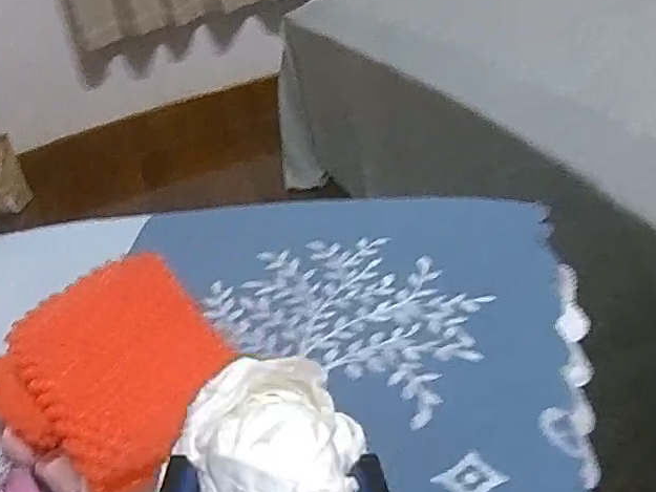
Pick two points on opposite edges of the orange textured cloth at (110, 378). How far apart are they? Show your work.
Physical span ≈ 11.1 cm
Edges: (30, 445), (198, 306)
Span in pixels = sqrt((198 - 30)^2 + (445 - 306)^2) = 218 px
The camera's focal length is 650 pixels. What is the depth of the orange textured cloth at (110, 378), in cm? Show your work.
Distance = focal length * physical span / span in pixels = 650 * 11.1 / 218 = 33.1 cm
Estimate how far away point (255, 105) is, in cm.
218.0
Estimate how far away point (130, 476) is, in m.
0.254
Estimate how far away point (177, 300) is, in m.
0.336
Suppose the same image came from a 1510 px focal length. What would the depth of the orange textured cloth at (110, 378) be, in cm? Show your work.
Distance = focal length * physical span / span in pixels = 1510 * 11.1 / 218 = 76.9 cm
